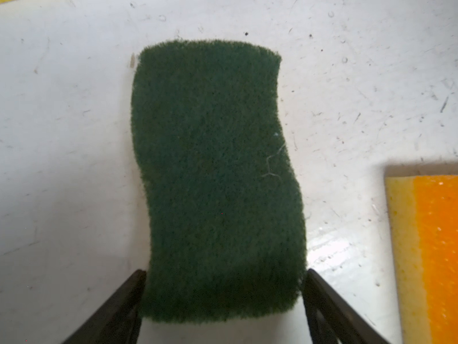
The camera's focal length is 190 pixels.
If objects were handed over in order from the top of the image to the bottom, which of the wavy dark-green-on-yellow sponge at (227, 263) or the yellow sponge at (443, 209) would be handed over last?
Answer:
the wavy dark-green-on-yellow sponge
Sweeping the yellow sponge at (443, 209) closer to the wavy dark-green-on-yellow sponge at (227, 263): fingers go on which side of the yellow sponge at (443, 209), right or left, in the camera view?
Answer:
right
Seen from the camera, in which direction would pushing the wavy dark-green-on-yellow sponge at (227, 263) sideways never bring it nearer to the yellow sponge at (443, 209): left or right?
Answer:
left
